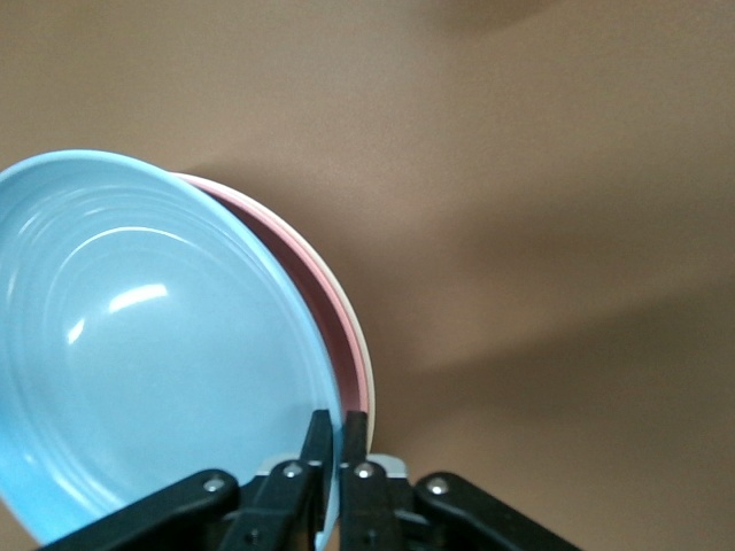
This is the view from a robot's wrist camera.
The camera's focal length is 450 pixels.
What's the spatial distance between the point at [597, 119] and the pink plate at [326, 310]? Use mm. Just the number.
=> 135
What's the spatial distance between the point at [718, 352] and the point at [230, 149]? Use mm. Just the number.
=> 235
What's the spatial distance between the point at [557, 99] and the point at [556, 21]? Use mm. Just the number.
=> 30
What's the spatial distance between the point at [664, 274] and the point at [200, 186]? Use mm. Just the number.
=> 195
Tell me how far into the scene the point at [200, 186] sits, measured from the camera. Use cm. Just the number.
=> 17.6
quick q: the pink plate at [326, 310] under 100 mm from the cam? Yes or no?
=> no
